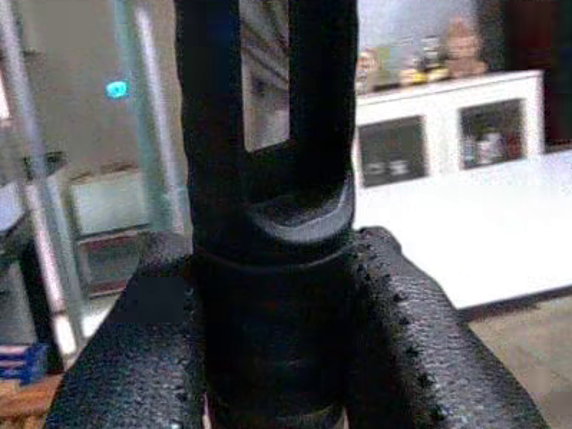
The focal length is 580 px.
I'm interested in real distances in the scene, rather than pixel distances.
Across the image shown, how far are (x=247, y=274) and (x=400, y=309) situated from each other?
20 mm

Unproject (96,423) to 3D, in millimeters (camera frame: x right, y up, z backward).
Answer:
(-20, -22, -58)

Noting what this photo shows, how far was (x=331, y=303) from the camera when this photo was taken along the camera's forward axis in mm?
80

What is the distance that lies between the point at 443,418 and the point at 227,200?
0.035 meters

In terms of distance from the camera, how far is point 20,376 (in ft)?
3.768

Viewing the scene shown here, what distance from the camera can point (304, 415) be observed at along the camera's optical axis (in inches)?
3.47

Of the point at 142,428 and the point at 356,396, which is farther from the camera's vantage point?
the point at 356,396

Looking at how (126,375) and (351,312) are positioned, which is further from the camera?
(351,312)

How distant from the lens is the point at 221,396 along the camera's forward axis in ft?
0.286

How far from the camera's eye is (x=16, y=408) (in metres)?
1.006

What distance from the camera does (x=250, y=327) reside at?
79 mm

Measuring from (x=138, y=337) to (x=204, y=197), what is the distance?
0.020 m

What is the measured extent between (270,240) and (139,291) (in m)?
0.019

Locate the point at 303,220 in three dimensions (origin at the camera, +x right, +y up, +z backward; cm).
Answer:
(0.2, -0.1, -7.7)

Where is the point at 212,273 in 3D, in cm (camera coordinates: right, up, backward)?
(-1.0, -0.8, -7.8)

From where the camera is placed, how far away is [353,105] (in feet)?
0.302

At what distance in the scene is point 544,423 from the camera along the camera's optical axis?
0.064m

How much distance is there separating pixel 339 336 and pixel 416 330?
0.016m

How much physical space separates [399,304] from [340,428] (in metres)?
0.031

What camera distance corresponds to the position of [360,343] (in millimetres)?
80
